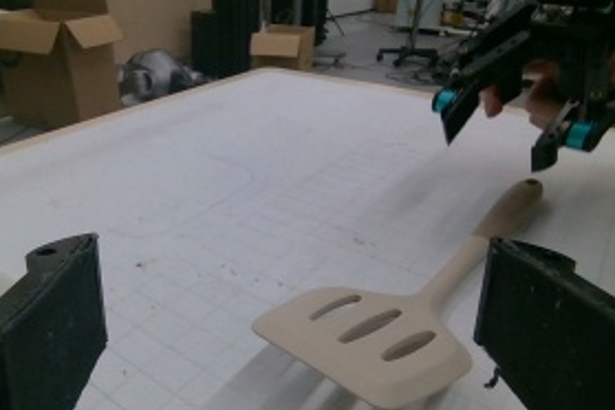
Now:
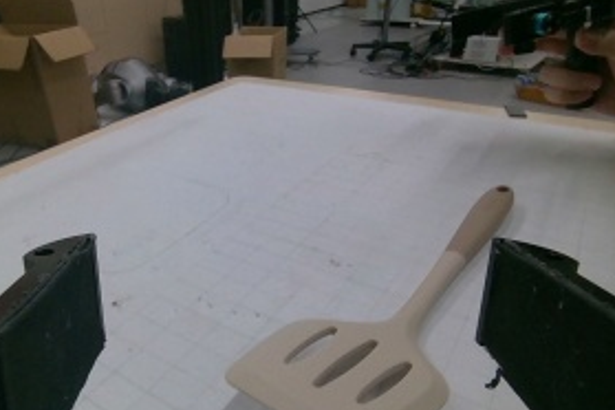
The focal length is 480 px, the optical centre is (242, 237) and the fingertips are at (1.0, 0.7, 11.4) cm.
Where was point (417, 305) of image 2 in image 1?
[441, 283]
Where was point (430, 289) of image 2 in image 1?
[455, 270]
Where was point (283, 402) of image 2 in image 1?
[309, 352]
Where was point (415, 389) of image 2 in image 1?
[438, 354]
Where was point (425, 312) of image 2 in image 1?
[449, 290]
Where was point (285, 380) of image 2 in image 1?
[311, 334]
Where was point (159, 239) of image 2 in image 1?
[184, 209]
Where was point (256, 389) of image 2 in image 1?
[283, 339]
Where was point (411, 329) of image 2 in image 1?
[434, 304]
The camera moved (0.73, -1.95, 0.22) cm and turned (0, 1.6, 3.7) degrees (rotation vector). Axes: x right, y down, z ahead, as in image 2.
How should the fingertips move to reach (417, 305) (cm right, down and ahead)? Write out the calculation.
Match in image 1: (441, 283)
Lens distortion: small
Corrected for the turn = (441, 283) rotated by (0, -1.6, -3.7) degrees = (428, 270)
Shift in y = 270 - 305 = -35 px
Pixels from centre = 270 - 237 = 33 px
Depth = (focal length * move down - pixels from centre * move ahead) / shift = (480 * (-1.95) - 33 * 0.22) / (-35) = (-936 - 7.26) / (-35) = -943.26 / (-35) = 27.0 cm
Right of the camera = (x - centre x) * depth / focal length = (417 - 242) * 27.0 / 480 = 9.8 cm
Down from the camera = (y - centre y) * depth / focal length = (305 - 237) * 27.0 / 480 = 3.8 cm
Offset = (right, down, depth) - fingertips = (9.8, 3.8, 27.0) - (1.0, 0.7, 11.4) = (8.8, 3.1, 15.6) cm
Between the fingers? no
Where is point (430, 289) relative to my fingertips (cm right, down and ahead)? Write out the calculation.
Match in image 1: (455, 270)
Lens distortion: small
Corrected for the turn = (455, 270) rotated by (0, -1.6, -3.7) degrees = (441, 256)
Shift in y = 256 - 289 = -33 px
Pixels from centre = 256 - 237 = 19 px
Depth = (focal length * move down - pixels from centre * move ahead) / shift = (480 * (-1.95) - 19 * 0.22) / (-33) = (-936 - 4.18) / (-33) = -940.18 / (-33) = 28.5 cm
Right of the camera = (x - centre x) * depth / focal length = (430 - 242) * 28.5 / 480 = 11.2 cm
Down from the camera = (y - centre y) * depth / focal length = (289 - 237) * 28.5 / 480 = 3.1 cm
Offset = (right, down, depth) - fingertips = (11.2, 3.1, 28.5) - (1.0, 0.7, 11.4) = (10.2, 2.4, 17.1) cm
Between the fingers? no
